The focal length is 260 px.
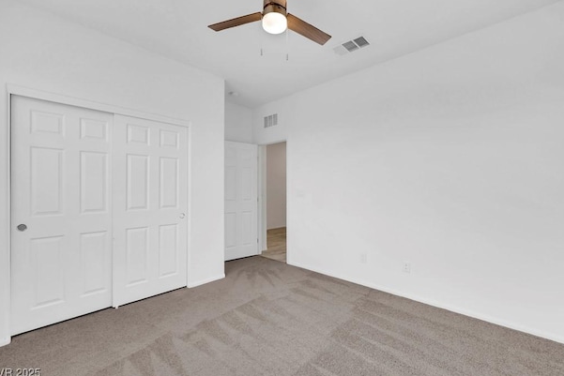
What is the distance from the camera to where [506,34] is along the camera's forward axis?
7.98ft

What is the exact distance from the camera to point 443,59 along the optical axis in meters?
2.82

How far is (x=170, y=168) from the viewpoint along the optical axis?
10.9ft

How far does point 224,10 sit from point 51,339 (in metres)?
3.27

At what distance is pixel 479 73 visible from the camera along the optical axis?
8.51ft

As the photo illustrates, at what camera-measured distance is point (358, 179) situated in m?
3.57

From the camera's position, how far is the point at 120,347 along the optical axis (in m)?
2.21

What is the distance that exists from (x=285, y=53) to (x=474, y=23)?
1.94 m

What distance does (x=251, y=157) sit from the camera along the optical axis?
5.03 m

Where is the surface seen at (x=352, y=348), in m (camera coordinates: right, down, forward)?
(0.58, 1.32, 2.16)

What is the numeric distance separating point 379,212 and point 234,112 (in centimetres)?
319

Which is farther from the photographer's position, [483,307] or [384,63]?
[384,63]

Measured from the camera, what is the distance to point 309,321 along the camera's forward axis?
2592mm

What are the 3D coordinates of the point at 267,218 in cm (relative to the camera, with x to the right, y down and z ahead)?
(-42, 91, 796)

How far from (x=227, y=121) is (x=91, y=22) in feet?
7.96

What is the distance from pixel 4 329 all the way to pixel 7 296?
0.88 feet

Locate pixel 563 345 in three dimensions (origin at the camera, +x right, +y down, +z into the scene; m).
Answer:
(2.36, 1.32, 2.15)

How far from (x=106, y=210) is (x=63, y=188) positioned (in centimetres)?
43

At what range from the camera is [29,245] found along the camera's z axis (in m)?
2.43

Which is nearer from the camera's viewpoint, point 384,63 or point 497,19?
point 497,19

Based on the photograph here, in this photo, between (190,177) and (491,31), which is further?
(190,177)

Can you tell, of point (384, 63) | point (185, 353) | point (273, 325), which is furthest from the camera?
point (384, 63)

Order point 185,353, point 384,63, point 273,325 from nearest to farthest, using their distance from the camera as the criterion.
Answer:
1. point 185,353
2. point 273,325
3. point 384,63
